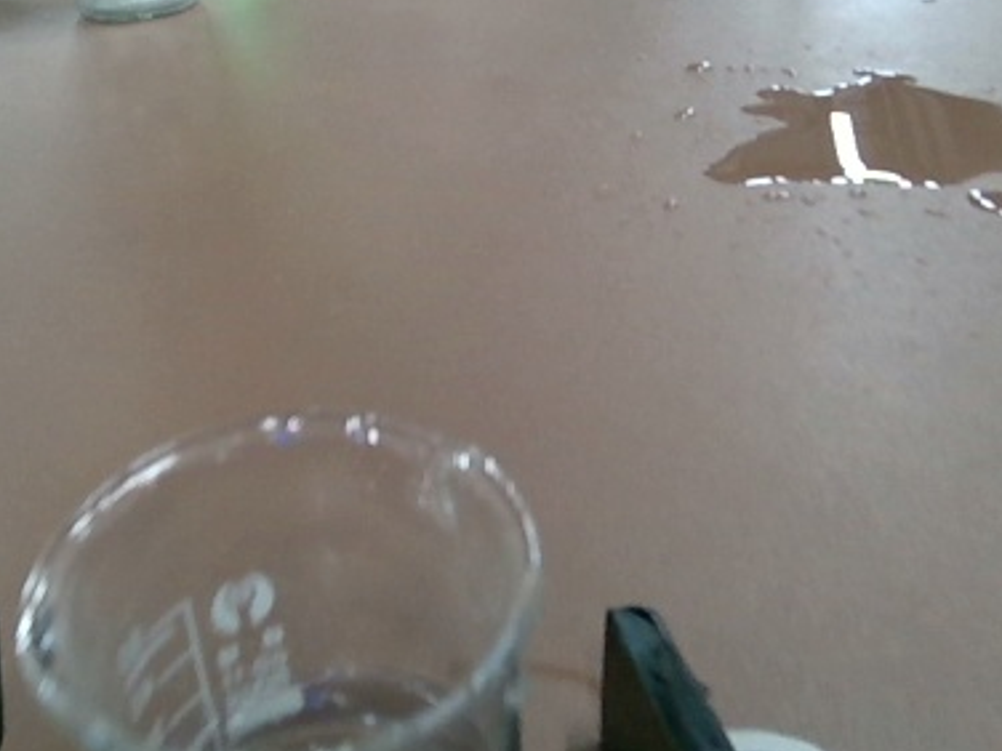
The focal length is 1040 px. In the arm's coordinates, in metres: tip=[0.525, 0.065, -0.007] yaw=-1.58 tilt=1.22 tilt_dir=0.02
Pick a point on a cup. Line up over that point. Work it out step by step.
Cup: at (275, 627)
Going straight down, the gripper lands at: (312, 639)
Gap right in the image ≈ -0.006 m
Gap up in the image ≈ 0.004 m
Image right, in the arm's axes = (cos(yaw), sin(yaw)) = (cos(-1.58), sin(-1.58)) = (-0.009, -1.000)
Image up, in the arm's axes = (-sin(yaw), cos(yaw)) = (1.000, -0.009)
Move = gap right * image right + gap up * image up = -0.006 * (-0.009, -1.000) + 0.004 * (1.000, -0.009) = (0.004, 0.006) m
New position = tip + move = (0.525, 0.065) + (0.004, 0.006) = (0.529, 0.071) m
Length of the move = sqrt(0.004^2 + 0.006^2) = 0.007 m
Lined up already (within 0.02 m)? 0.007 < 0.02, so yes
